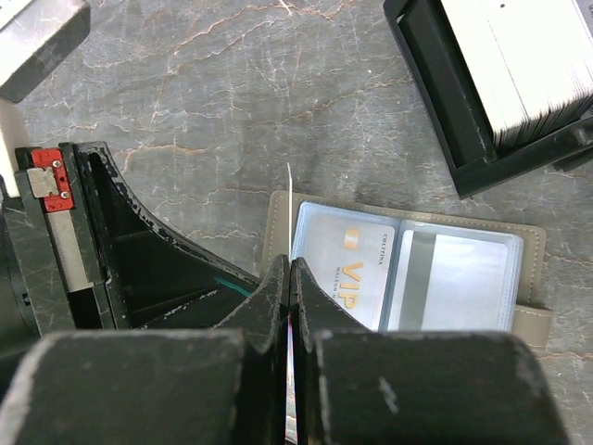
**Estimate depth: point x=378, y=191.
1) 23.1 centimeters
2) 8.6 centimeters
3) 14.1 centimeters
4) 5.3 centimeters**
1

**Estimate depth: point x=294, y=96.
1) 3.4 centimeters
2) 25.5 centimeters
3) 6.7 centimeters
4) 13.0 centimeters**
2

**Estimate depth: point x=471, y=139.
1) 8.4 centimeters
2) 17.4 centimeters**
2

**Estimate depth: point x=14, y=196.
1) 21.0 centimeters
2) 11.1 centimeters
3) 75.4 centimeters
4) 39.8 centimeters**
2

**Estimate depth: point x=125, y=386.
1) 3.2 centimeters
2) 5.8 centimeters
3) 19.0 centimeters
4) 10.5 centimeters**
1

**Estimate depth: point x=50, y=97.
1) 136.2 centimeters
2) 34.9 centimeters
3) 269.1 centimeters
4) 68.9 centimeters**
2

